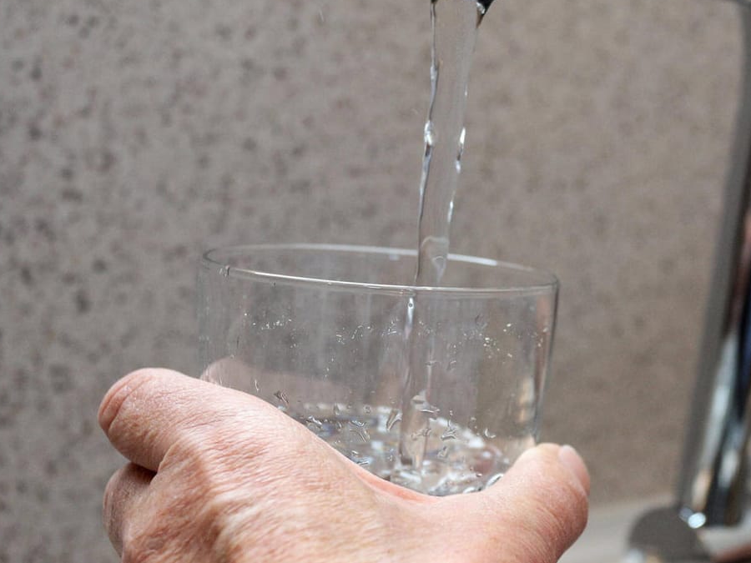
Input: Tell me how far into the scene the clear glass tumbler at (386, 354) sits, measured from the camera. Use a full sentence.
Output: The distance between the lens and the clear glass tumbler at (386, 354) is 41.5 centimetres.
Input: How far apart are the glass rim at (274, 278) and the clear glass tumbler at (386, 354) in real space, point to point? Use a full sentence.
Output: The glass rim at (274, 278) and the clear glass tumbler at (386, 354) are 3.1 centimetres apart.
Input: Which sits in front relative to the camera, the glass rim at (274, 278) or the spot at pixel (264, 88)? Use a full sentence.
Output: Between the spot at pixel (264, 88) and the glass rim at (274, 278), the nearer to the camera turns out to be the glass rim at (274, 278).
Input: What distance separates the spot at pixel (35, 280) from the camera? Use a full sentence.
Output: Along the camera's viewing axis, the spot at pixel (35, 280) is 56.4 centimetres out.
